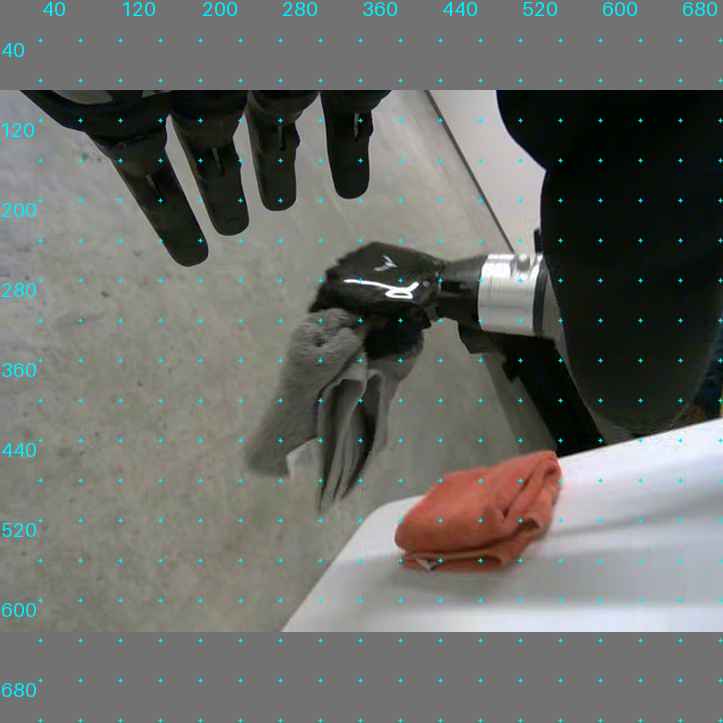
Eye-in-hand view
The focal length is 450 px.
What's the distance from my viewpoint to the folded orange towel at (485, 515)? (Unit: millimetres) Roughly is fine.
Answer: 547
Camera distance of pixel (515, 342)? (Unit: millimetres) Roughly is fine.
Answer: 1818
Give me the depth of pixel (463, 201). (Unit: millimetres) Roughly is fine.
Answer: 2270
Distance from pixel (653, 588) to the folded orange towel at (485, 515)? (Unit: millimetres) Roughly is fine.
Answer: 184
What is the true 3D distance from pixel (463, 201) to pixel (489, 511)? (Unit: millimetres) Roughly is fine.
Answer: 2038
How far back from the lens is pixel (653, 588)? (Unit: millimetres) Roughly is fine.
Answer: 407
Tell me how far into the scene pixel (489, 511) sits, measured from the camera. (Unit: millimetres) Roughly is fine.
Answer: 544
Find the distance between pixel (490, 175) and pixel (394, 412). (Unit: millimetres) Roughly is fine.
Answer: 1815
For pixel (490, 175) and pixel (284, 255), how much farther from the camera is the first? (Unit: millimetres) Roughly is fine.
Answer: 1352
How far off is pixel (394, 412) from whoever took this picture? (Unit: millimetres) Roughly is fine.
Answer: 1143
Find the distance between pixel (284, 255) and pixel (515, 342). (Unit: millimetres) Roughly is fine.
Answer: 1132
